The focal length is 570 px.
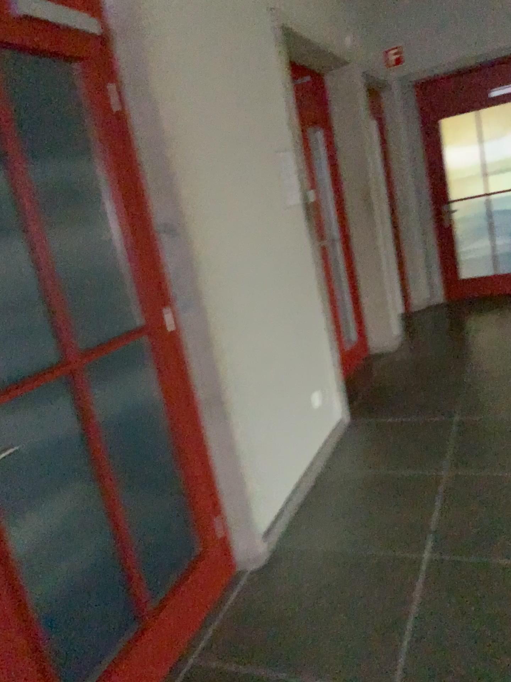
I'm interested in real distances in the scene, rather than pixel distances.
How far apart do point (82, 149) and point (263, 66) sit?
147 cm

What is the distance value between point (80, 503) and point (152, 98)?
1380 mm

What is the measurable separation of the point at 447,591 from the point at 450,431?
1.36 meters

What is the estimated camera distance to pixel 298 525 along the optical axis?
2.65 metres

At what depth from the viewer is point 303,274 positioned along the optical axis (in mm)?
3324

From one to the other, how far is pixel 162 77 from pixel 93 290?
86cm

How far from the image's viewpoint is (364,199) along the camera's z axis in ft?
16.0

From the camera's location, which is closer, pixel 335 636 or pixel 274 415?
pixel 335 636

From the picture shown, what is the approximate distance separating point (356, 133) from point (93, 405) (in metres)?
3.79

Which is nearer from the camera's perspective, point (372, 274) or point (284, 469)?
point (284, 469)

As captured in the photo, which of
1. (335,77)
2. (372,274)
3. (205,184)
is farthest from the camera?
(372,274)

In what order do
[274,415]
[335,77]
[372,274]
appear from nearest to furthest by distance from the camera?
[274,415], [335,77], [372,274]

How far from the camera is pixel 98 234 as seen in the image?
204 cm

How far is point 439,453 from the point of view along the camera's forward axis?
3020mm

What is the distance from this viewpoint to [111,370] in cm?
188

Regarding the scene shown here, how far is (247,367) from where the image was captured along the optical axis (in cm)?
258

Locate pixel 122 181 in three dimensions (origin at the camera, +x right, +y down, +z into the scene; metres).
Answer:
(-0.45, -0.52, 1.93)

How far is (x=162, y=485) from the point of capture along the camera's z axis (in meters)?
2.04

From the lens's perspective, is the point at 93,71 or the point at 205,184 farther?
the point at 205,184

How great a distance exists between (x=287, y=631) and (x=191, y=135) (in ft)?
6.23

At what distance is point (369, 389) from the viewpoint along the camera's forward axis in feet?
13.7

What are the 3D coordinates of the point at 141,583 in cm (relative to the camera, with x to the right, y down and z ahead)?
(-39, 86, 196)

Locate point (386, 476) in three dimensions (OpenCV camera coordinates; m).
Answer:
(0.67, 0.73, 2.89)
